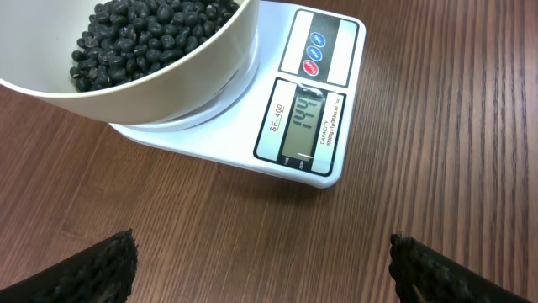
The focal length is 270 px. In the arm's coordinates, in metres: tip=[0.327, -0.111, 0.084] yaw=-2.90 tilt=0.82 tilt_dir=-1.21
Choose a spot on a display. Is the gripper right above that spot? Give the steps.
Display: pixel (301, 129)
Going straight down, the gripper lands at: (287, 251)
Error right in the image ≈ 0.012 m
Error up in the image ≈ 0.083 m
Image right, in the arm's axes = (cos(yaw), sin(yaw)) = (cos(-2.90), sin(-2.90)) = (-0.971, -0.239)
Image up, in the arm's axes = (-sin(yaw), cos(yaw)) = (0.239, -0.971)
Move = error right · image right + error up · image up = 0.012 · (-0.971, -0.239) + 0.083 · (0.239, -0.971) = (0.008, -0.083) m
Target = tip + move = (0.327, -0.111) + (0.008, -0.083) = (0.335, -0.194) m
Length of the move = √(0.008² + (-0.083)²) = 0.083 m
Lined up (within 0.02 m)? 0.083 ≥ 0.02, so no
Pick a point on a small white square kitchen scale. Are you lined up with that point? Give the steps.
Small white square kitchen scale: pixel (270, 129)
Going straight down, the gripper lands at: (287, 251)
Error right in the image ≈ -0.010 m
Error up in the image ≈ 0.083 m
Image right, in the arm's axes = (cos(yaw), sin(yaw)) = (cos(-2.90), sin(-2.90)) = (-0.971, -0.239)
Image up, in the arm's axes = (-sin(yaw), cos(yaw)) = (0.239, -0.971)
Move = error right · image right + error up · image up = -0.010 · (-0.971, -0.239) + 0.083 · (0.239, -0.971) = (0.030, -0.078) m
Target = tip + move = (0.327, -0.111) + (0.030, -0.078) = (0.357, -0.189) m
Length of the move = √(0.030² + (-0.078)²) = 0.084 m
Lined up (within 0.02 m)? 0.084 ≥ 0.02, so no
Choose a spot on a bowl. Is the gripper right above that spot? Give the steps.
Bowl: pixel (44, 25)
Going straight down, the gripper lands at: (287, 251)
Error right in the image ≈ -0.166 m
Error up in the image ≈ 0.147 m
Image right, in the arm's axes = (cos(yaw), sin(yaw)) = (cos(-2.90), sin(-2.90)) = (-0.971, -0.239)
Image up, in the arm's axes = (-sin(yaw), cos(yaw)) = (0.239, -0.971)
Move = error right · image right + error up · image up = -0.166 · (-0.971, -0.239) + 0.147 · (0.239, -0.971) = (0.196, -0.103) m
Target = tip + move = (0.327, -0.111) + (0.196, -0.103) = (0.523, -0.214) m
Length of the move = √(0.196² + (-0.103)²) = 0.221 m
Lined up (within 0.02 m)? 0.221 ≥ 0.02, so no
